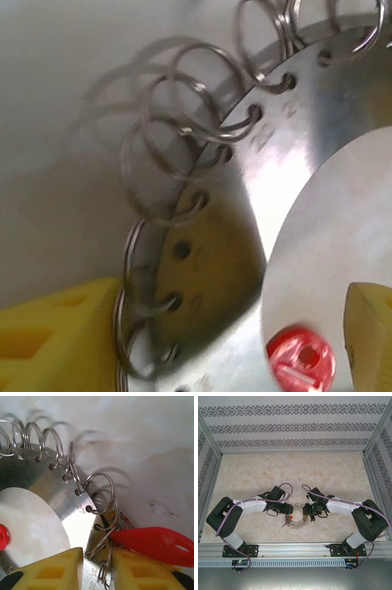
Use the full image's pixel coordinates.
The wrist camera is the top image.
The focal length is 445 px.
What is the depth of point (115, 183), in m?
0.093
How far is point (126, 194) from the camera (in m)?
0.094
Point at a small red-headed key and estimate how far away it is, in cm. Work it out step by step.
Location: (300, 363)
Opposite edges: (280, 387), (328, 344)
Size in the image = sqrt((328 - 280)^2 + (387 - 344)^2) = 64 px
Physical size ≈ 1.7 cm
Depth = focal length * physical size / size in the image = 445 * 1.7 / 64 = 11.8 cm
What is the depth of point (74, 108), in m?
0.087
